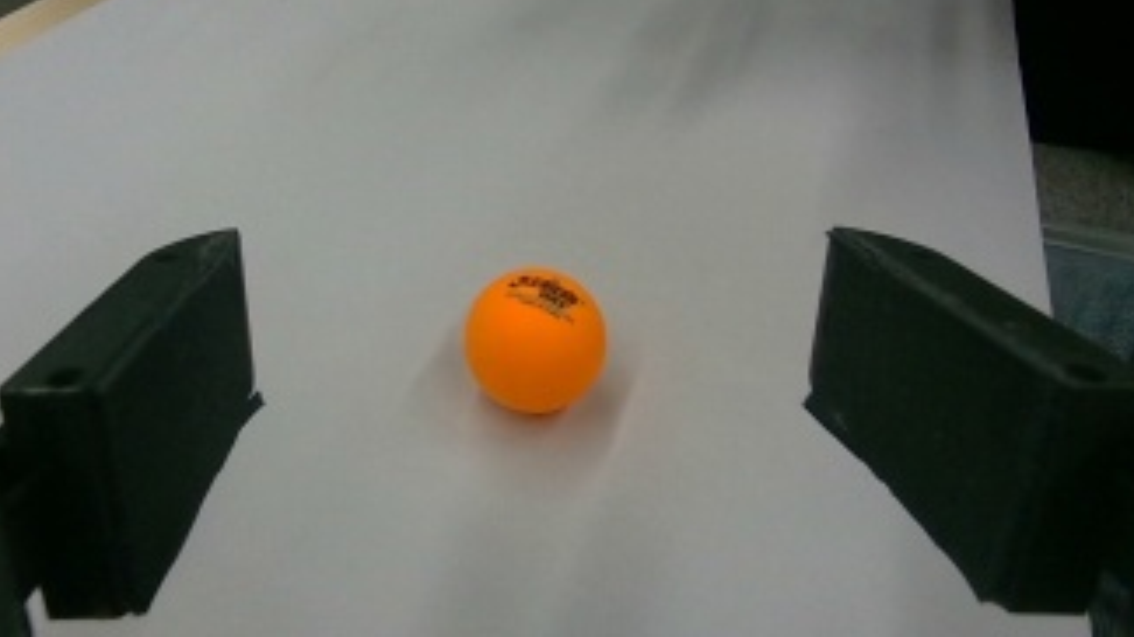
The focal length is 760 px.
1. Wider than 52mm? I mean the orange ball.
no
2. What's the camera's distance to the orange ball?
197mm
